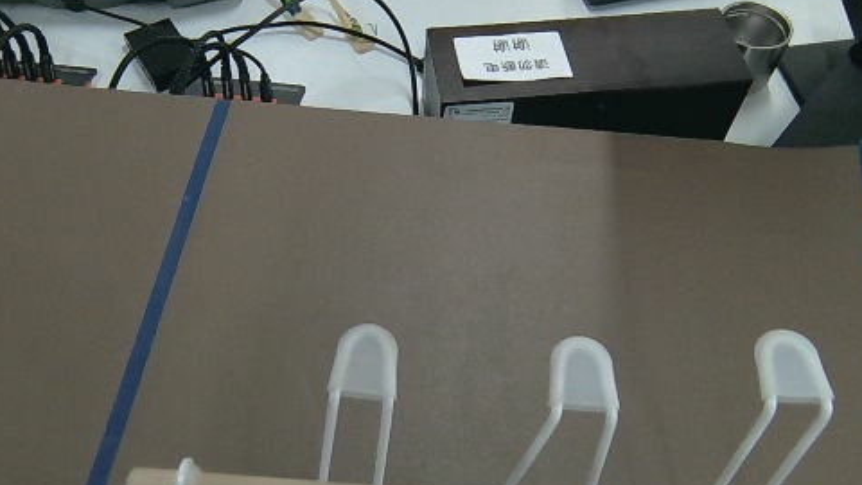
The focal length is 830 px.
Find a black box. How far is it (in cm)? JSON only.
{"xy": [663, 72], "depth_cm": 59.7}
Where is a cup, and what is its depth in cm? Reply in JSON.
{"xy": [760, 27], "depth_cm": 64.0}
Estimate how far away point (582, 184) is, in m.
0.495
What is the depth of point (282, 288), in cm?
45.8
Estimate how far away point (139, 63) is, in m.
0.695
